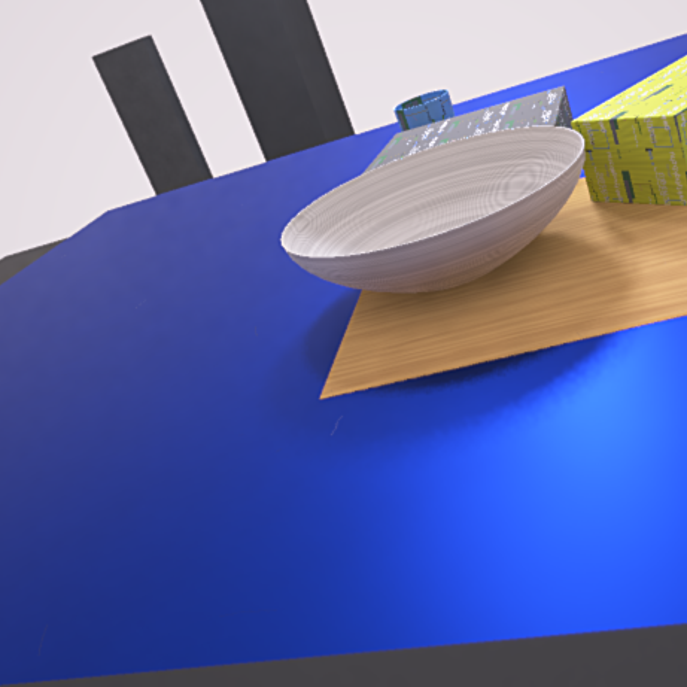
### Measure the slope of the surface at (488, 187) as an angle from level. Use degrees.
38

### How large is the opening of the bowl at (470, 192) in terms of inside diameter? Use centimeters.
24.9

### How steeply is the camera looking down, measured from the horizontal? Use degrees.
24

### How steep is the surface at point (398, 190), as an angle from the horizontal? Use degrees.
52

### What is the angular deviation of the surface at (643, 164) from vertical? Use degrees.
0

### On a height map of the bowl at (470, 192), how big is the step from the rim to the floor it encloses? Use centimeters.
7.0

